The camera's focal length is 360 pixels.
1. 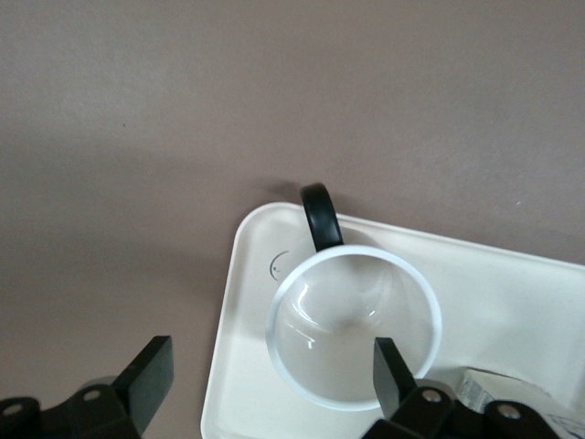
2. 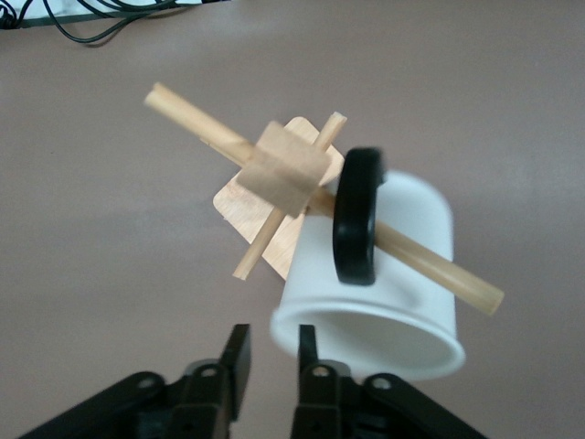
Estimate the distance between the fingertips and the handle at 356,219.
Approximately 3.1 inches.
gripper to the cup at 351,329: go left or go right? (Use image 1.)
Should be right.
